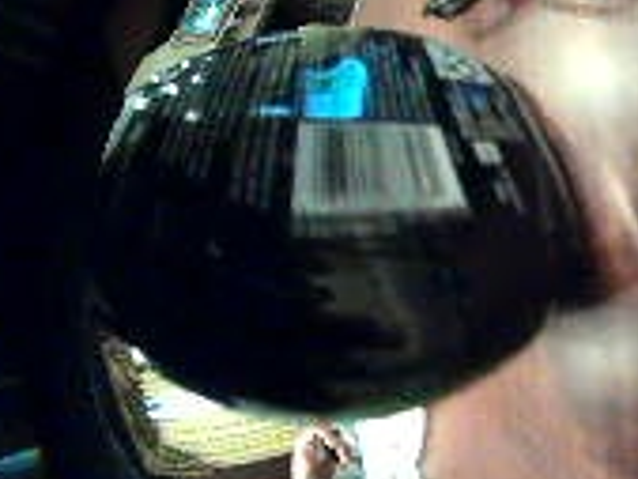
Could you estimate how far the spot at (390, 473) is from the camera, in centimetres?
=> The camera sees the spot at (390, 473) at a depth of 27.6 cm.
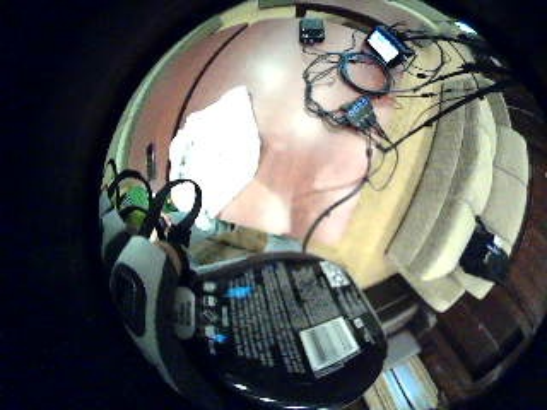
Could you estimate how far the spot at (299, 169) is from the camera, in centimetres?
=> The camera sees the spot at (299, 169) at a depth of 31.8 cm.
